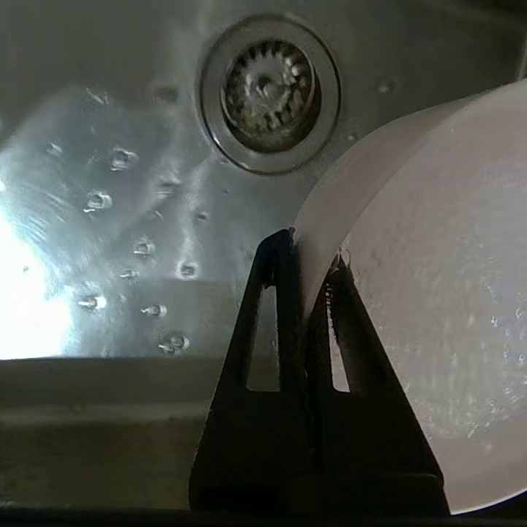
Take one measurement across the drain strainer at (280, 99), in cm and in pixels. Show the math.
True size ≈ 11.6 cm
Opposite edges: (204, 69), (334, 121)
Size in the image = √((334 - 204)² + (121 - 69)²) = 140 px
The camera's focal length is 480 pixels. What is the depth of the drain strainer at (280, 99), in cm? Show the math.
Distance = focal length × true size / size in the image = 480 × 11.6 / 140 = 39.8 cm
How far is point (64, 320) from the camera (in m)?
0.366
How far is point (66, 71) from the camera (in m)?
0.326
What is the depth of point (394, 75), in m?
0.409
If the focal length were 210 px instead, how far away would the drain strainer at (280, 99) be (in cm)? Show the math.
Distance = focal length × true size / size in the image = 210 × 11.6 / 140 = 17.4 cm
